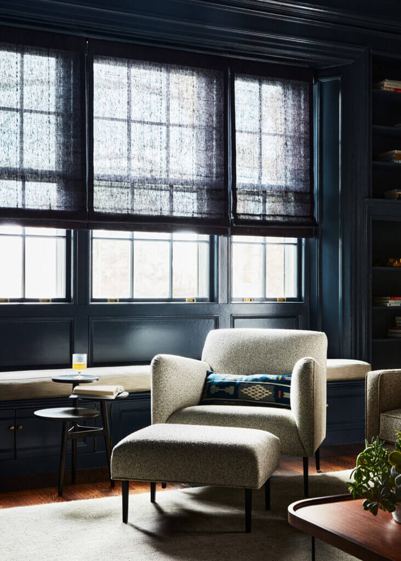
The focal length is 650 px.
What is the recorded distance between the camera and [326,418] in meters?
4.63

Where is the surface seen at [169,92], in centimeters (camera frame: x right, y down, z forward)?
(-22, -134, 459)

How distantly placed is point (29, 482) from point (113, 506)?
0.75 meters

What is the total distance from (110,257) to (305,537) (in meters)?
2.47

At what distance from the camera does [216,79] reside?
474 centimetres

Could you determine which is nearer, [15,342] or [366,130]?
[15,342]

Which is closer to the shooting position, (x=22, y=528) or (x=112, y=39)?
(x=22, y=528)

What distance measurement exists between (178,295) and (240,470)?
2196 mm

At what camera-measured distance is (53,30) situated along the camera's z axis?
4.26m

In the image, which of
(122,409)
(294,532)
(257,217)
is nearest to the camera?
(294,532)

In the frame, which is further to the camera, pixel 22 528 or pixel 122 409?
pixel 122 409

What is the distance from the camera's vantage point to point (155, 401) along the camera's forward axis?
338cm

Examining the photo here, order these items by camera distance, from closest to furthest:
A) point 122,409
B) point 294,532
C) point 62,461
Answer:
point 294,532 → point 62,461 → point 122,409

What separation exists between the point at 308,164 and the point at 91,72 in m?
1.79

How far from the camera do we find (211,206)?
470 centimetres

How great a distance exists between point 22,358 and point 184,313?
1.18 m

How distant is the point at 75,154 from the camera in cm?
430

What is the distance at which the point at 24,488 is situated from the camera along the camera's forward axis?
11.7 ft

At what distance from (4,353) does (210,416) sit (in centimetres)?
158

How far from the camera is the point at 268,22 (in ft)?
15.6

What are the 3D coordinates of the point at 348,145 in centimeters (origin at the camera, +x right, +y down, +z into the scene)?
(114, -104, 497)

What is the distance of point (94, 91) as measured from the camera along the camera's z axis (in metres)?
4.38

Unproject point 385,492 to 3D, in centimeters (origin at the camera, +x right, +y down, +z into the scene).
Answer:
(57, 65, 198)
